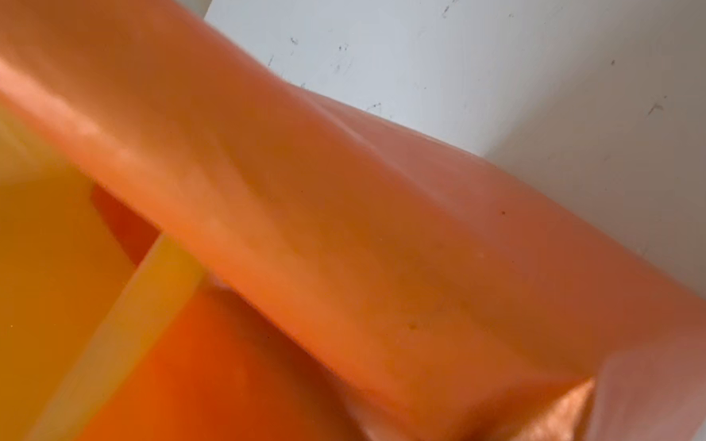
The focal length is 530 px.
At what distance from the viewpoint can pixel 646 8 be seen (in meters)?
0.21

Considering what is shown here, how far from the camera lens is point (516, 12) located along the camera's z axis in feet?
0.86

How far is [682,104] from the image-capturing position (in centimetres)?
19.5

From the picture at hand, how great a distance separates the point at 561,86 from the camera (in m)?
0.23

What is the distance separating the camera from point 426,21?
0.31 metres

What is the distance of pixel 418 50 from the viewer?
1.012 ft
